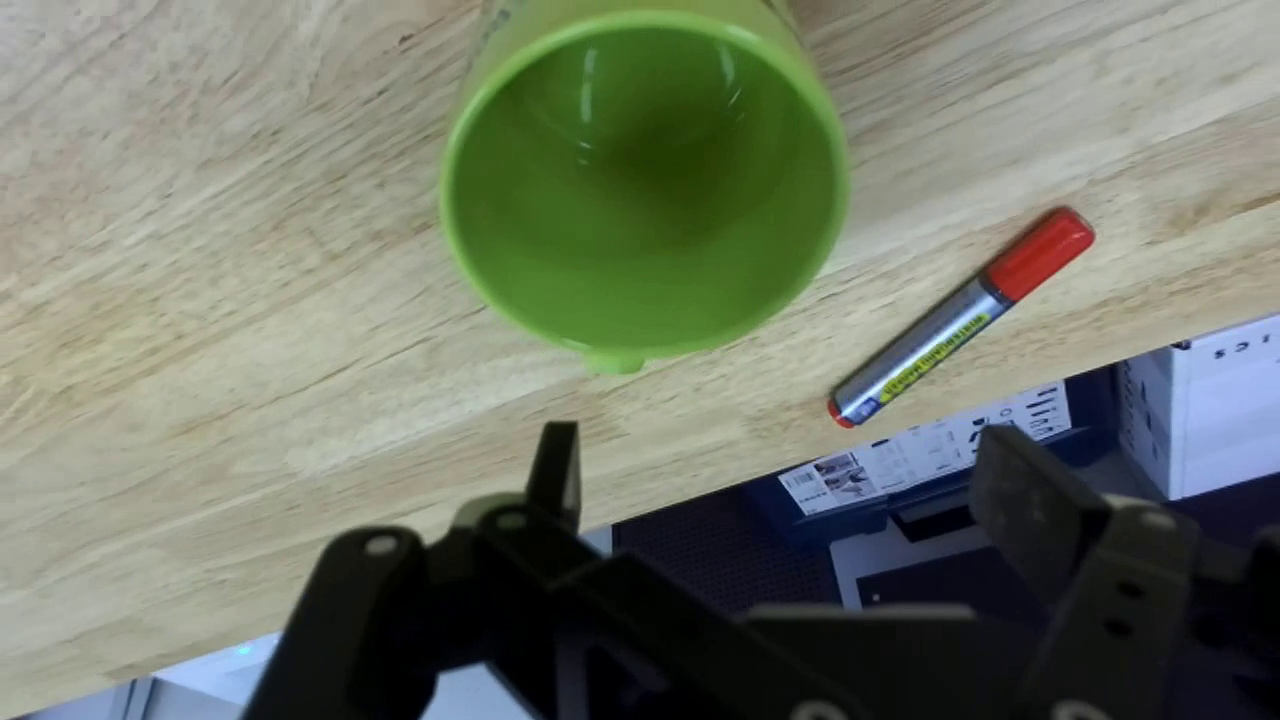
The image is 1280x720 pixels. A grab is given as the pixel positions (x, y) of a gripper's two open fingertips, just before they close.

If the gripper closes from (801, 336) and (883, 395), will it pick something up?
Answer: No

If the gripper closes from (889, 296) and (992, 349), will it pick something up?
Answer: Yes

